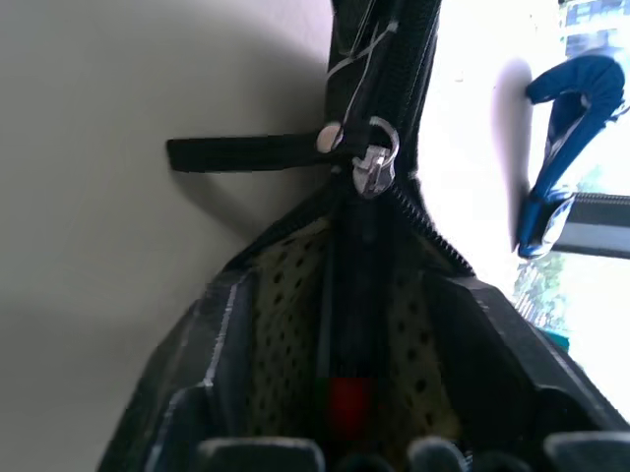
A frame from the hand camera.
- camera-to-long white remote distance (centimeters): not visible
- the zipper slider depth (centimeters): 8
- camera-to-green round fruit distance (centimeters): can't see any green round fruit
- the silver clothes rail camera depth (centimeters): not found
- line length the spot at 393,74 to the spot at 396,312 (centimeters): 5
